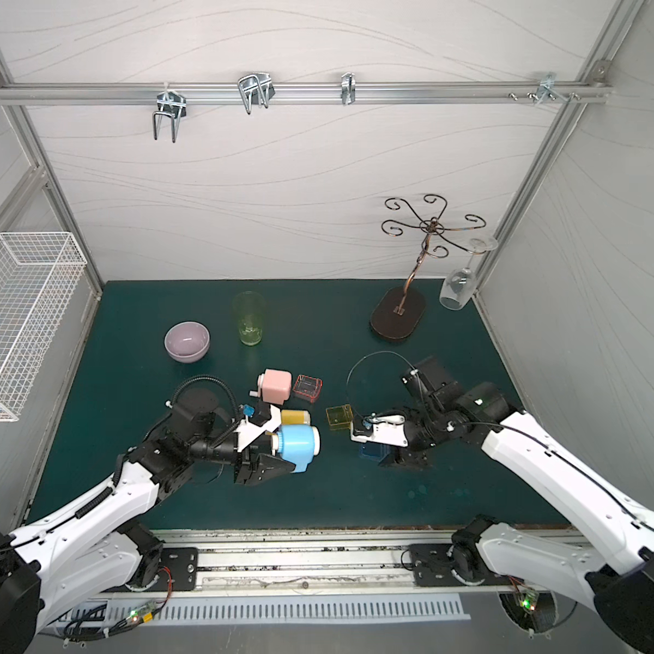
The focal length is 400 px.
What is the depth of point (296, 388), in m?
0.980
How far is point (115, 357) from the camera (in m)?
1.058
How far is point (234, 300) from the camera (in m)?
1.009
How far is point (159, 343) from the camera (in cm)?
101.2
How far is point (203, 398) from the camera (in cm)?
63.7
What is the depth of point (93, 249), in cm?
117.6
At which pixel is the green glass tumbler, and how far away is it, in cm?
(248, 304), 100.9 cm
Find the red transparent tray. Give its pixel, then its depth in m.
(309, 391), 0.995 m
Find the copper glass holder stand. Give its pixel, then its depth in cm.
(400, 310), 114.4 cm
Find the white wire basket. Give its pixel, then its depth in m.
(1, 304), 0.756 m
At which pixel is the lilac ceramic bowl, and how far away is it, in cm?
(188, 341), 104.7 cm
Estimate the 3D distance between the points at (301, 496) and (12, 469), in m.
0.616
